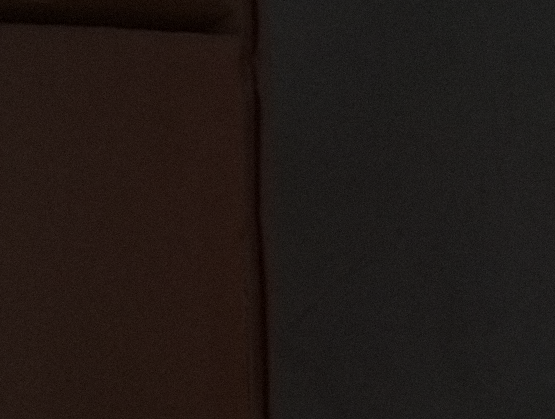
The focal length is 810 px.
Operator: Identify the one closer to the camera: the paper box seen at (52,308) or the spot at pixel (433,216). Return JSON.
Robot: {"estimate": "paper box seen at (52,308)"}
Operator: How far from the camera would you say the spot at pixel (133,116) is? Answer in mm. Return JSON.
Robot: {"estimate_mm": 79}
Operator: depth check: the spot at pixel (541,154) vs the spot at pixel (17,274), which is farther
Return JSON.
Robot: {"estimate": "spot at pixel (541,154)"}
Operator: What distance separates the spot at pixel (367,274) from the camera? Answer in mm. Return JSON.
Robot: {"estimate_mm": 200}
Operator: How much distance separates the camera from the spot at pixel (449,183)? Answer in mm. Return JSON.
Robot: {"estimate_mm": 204}
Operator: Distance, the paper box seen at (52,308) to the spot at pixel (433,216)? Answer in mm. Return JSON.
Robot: {"estimate_mm": 140}
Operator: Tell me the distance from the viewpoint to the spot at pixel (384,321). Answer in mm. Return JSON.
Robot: {"estimate_mm": 201}
